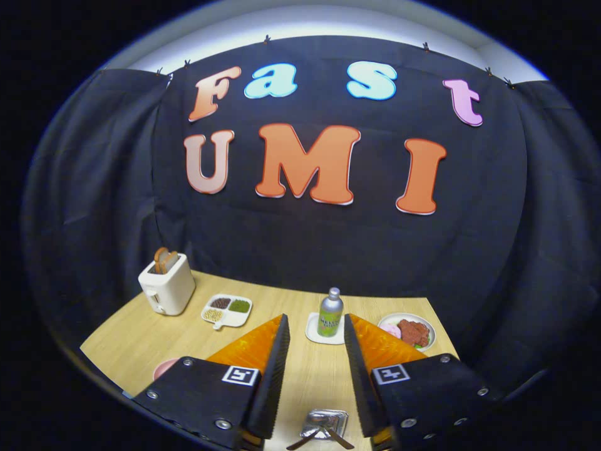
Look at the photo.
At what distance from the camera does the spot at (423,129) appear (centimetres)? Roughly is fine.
53
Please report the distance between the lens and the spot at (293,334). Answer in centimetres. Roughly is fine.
54
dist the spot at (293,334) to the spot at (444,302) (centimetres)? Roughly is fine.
70
